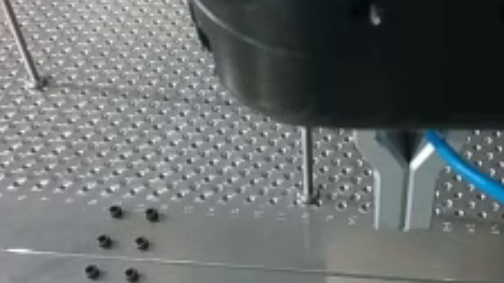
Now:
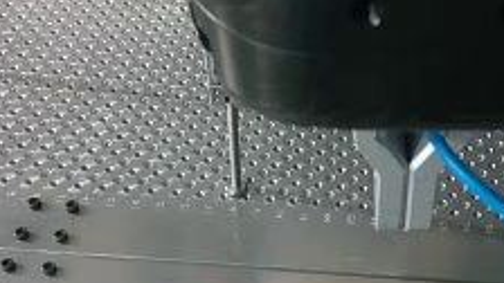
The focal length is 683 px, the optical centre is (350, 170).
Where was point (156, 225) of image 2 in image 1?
[232, 232]
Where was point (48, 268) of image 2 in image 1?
[130, 275]
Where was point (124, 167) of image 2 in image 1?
[200, 175]
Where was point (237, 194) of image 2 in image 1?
[309, 200]
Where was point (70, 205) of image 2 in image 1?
[150, 213]
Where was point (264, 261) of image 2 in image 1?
[338, 268]
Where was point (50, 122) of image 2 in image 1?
[127, 131]
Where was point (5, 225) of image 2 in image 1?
[88, 233]
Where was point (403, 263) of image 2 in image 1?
[479, 270]
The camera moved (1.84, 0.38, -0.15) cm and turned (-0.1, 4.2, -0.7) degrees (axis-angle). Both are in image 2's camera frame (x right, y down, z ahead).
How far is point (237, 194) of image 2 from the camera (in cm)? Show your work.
Match in image 1: (309, 200)
Lens distortion: small
Without the rotation = (309, 200) rotated by (0.1, -4.2, 0.7) degrees = (258, 198)
Disparity in x = 258 − 237 = 21 px
Pixels from centre = 258 − 350 = -92 px
Depth = (focal length × move right − pixels from centre × move ahead) ÷ disparity = (683 × 1.84 − (-92) × (-0.15)) ÷ 21 = (1256.72 − 13.8) ÷ 21 = 1242.92 ÷ 21 = 59.2 cm
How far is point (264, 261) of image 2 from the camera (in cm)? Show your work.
Match in image 1: (338, 268)
Lens distortion: small
Without the rotation = (338, 268) rotated by (0.1, -4.2, 0.7) degrees = (287, 267)
Disparity in x = 287 − 264 = 23 px
Pixels from centre = 287 − 350 = -63 px
Depth = (focal length × move right − pixels from centre × move ahead) ÷ disparity = (683 × 1.84 − (-63) × (-0.15)) ÷ 23 = (1256.72 − 9.45) ÷ 23 = 1247.27 ÷ 23 = 54.2 cm
